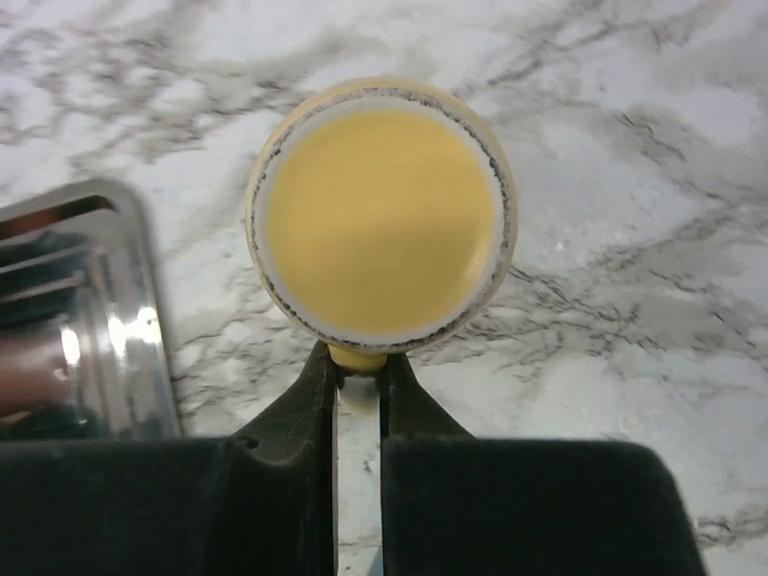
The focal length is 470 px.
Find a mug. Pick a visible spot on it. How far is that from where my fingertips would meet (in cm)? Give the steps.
Where the fingertips would meet: at (369, 353), depth ≈ 14.9 cm
Mug: at (382, 192), depth ≈ 9.4 cm
Forward = object depth - fingertip depth = 9.4 - 14.9 = -5.5 cm
Right of the fingertips ≈ 0.5 cm
Down from the fingertips ≈ -3.9 cm
Total distance = √(forward² + right² + down²) = √((-5.5)² + 0.5² + (-3.9)²) = 6.8 cm
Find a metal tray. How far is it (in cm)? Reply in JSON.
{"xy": [76, 267], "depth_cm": 34.8}
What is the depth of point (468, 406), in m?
0.282
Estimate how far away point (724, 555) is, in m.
0.250
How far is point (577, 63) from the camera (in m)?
0.264
